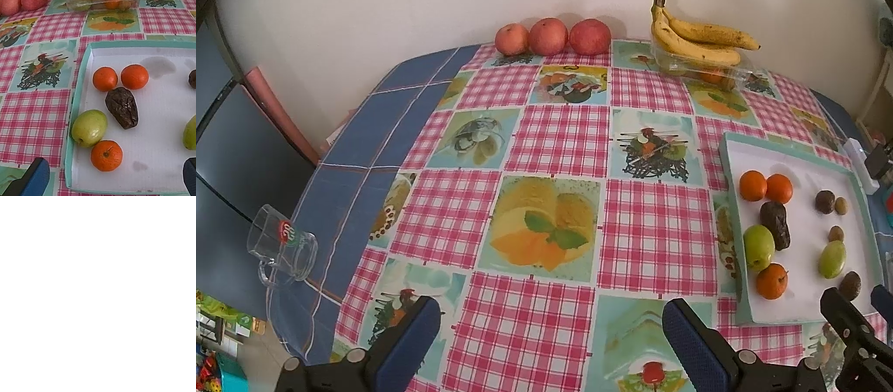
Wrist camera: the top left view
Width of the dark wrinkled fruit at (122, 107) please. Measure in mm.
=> 34mm
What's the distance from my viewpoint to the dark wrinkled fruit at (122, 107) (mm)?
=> 238mm
